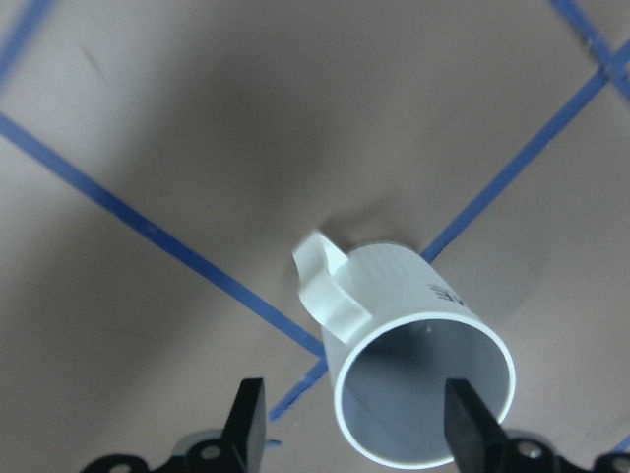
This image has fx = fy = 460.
Exercise: find the lateral displacement from the fingertips to the cup at x=401, y=334. Give it in inches. Format: JSON Use signs: + is right. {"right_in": 1.6}
Along the approach direction, how far must the gripper still advance to reach the cup at x=401, y=334? Give it in inches. Format: JSON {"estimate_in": 5.1}
